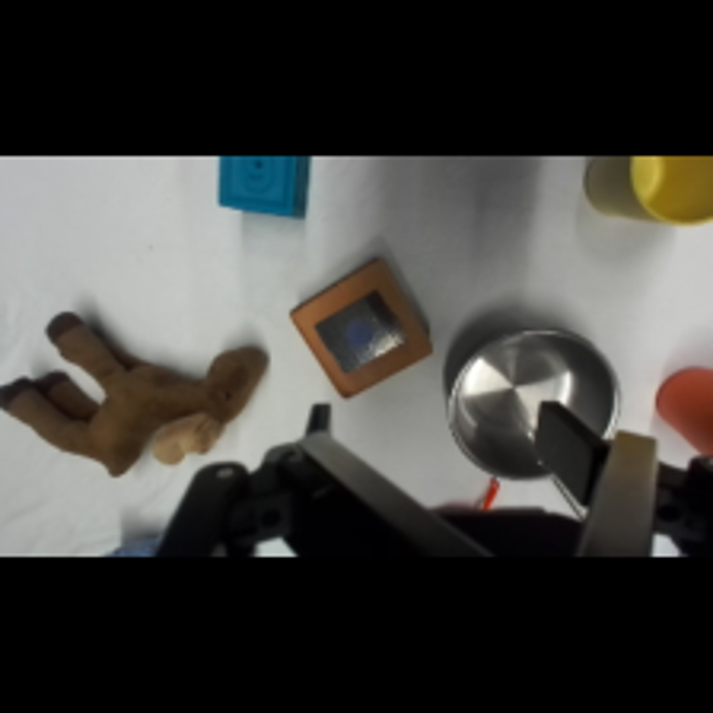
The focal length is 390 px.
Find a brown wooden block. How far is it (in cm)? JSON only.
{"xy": [402, 338], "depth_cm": 31.3}
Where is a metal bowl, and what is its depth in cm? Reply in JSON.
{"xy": [494, 409], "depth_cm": 35.5}
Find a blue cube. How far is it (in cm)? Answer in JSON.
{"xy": [253, 183], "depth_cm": 27.9}
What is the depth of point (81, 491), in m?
0.41
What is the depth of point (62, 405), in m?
0.37
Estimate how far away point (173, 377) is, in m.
0.35
